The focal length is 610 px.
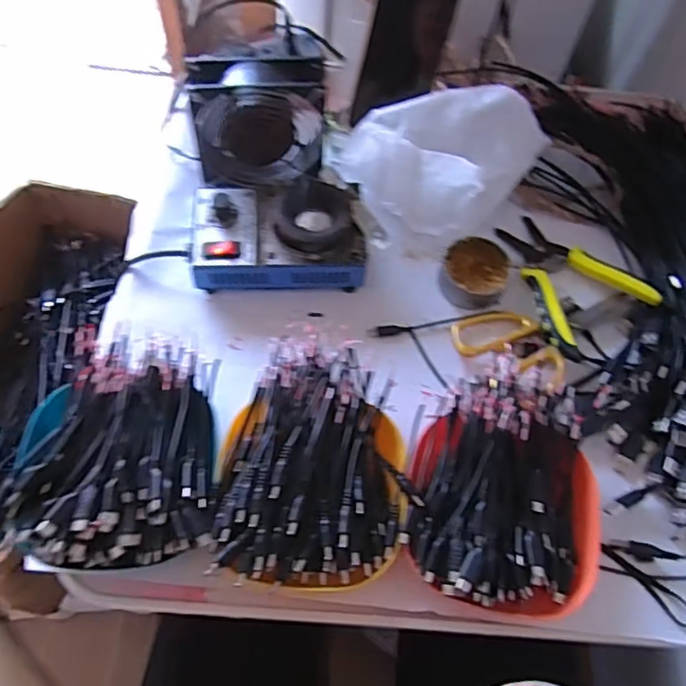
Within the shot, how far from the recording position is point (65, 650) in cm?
84.2

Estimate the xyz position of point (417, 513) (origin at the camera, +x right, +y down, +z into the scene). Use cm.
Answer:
(5.2, 11.9, 42.7)

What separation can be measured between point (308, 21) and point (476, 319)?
1.453 ft

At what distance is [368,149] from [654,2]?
545mm

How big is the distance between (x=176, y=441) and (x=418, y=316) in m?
0.236

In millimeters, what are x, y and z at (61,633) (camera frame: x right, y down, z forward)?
(-389, 403, 848)

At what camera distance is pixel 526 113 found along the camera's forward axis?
543 millimetres

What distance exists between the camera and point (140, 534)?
0.405 metres

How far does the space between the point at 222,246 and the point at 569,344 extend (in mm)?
301

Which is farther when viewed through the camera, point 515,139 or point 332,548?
point 515,139

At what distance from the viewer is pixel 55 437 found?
42.9cm

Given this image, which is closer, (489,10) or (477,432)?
(477,432)

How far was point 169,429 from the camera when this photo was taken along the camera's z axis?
17.20 inches

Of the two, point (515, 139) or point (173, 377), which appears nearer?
point (173, 377)

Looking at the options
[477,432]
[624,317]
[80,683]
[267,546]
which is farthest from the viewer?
[80,683]

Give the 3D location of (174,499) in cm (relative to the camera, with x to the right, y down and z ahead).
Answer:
(-11.2, 10.4, 40.7)

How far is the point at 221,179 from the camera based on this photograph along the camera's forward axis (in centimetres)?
58.6

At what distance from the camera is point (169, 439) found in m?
0.433

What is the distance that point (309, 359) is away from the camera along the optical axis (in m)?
0.460

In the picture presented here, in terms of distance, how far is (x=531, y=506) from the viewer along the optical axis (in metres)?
0.430

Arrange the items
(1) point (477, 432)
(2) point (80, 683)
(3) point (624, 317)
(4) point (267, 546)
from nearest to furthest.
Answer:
(4) point (267, 546)
(1) point (477, 432)
(3) point (624, 317)
(2) point (80, 683)

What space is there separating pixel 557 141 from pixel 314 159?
243mm

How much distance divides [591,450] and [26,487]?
41.7 centimetres
